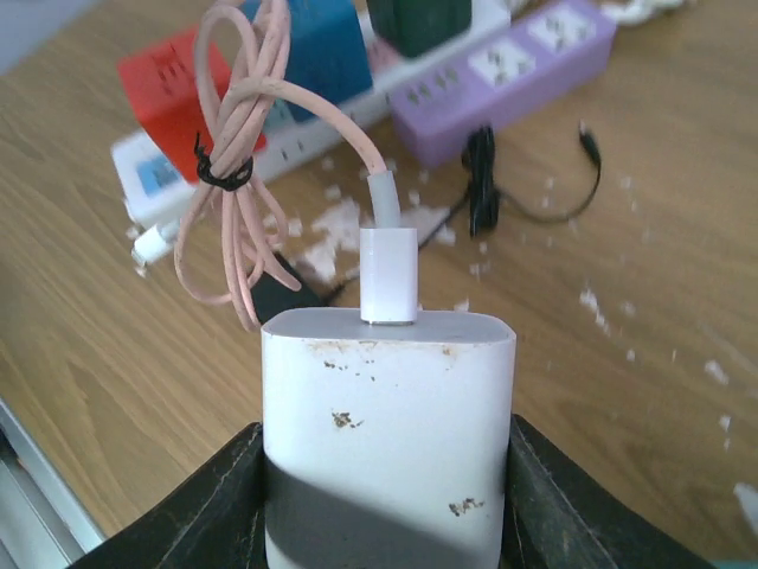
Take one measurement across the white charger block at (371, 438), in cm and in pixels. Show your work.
Real span: about 4.2 cm
Edges: (264, 438), (508, 438)
Apparent span = 508 - 264 = 244 px
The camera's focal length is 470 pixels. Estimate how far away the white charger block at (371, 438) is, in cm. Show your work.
Depth = focal length * real span / apparent span = 470 * 4.2 / 244 = 8.1 cm
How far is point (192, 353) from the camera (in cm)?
28.4
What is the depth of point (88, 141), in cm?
39.2
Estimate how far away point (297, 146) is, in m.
0.324
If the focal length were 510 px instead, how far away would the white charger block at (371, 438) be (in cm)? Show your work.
Depth = focal length * real span / apparent span = 510 * 4.2 / 244 = 8.8 cm
